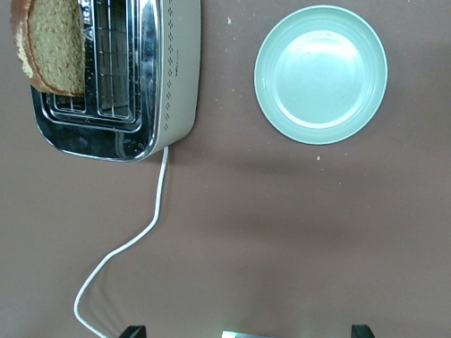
Q: I'm wondering whether the mint-green plate is less wide than 30cm. (Y/N)
A: Y.
Q: Please tell me the depth of the mint-green plate as seen from the camera.
A: About 53.4cm.
